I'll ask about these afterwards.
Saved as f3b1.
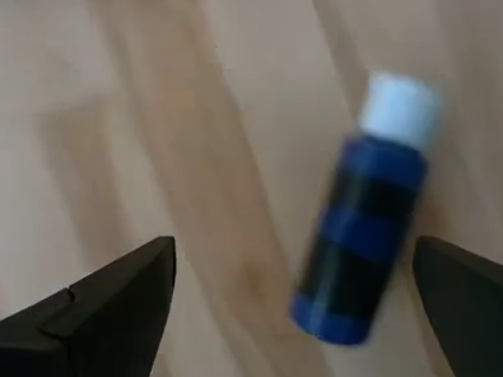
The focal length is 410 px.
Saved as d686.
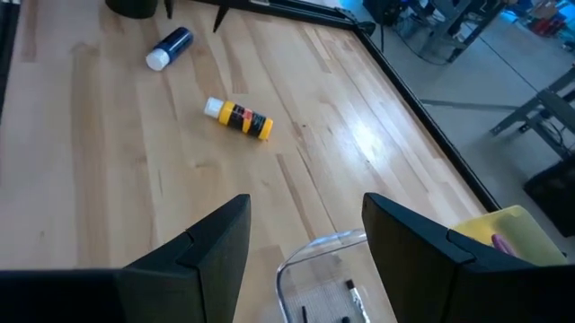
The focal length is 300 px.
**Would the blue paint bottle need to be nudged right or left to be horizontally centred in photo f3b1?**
left

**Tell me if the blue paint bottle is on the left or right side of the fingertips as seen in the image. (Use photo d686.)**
left

